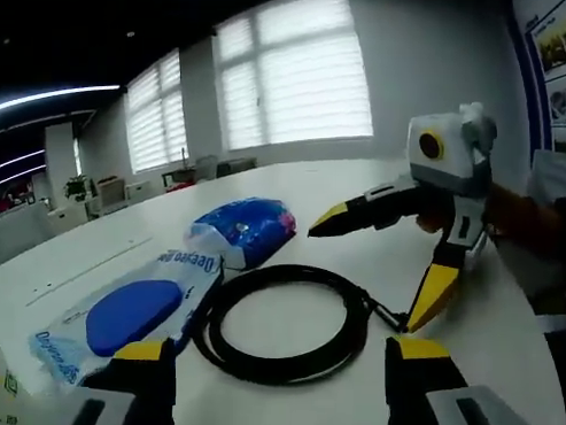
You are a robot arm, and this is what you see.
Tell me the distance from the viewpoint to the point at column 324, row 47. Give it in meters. 1.94
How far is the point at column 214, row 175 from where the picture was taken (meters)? 2.38
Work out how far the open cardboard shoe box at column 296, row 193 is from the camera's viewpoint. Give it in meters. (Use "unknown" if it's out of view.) unknown
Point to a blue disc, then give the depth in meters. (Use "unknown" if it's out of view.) column 130, row 316, 0.17 m
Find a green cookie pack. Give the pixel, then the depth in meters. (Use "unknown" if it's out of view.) unknown
